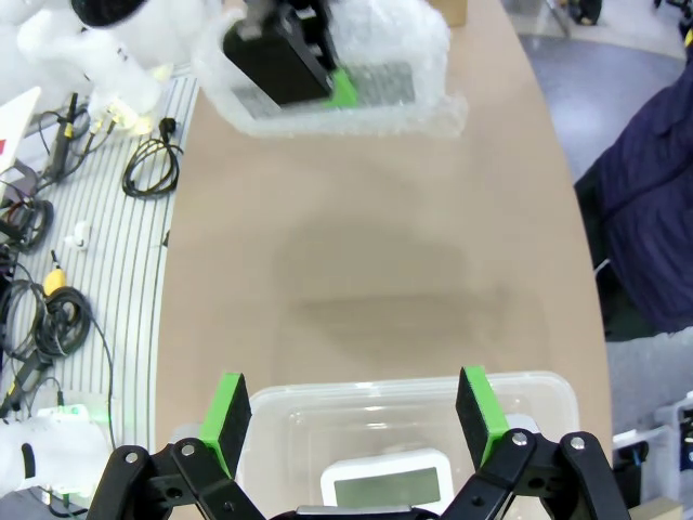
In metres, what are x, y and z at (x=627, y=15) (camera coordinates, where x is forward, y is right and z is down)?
(1.775, 1.916, -1.725)

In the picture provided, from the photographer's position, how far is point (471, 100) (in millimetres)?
560

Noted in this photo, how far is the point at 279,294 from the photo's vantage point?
0.502m

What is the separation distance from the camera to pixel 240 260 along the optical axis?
52.5 centimetres

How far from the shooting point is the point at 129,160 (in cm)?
75.9

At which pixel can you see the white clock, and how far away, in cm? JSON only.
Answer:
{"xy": [390, 483], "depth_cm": 36.7}

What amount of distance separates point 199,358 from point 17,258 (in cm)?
72.3

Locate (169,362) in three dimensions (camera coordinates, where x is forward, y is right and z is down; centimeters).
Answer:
(49.3, -24.3, 12.9)

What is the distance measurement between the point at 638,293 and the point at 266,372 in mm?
635

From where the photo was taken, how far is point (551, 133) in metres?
0.524

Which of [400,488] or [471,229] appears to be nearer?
[400,488]

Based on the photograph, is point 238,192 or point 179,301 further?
point 238,192

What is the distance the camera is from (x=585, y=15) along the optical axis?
173.1cm

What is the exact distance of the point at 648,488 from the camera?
95.5 cm

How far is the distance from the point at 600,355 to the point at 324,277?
37.2 centimetres

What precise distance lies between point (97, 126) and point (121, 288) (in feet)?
1.368

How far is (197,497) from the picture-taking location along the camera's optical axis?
82 mm

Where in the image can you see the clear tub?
(412, 394)

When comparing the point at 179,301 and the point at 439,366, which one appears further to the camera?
the point at 179,301
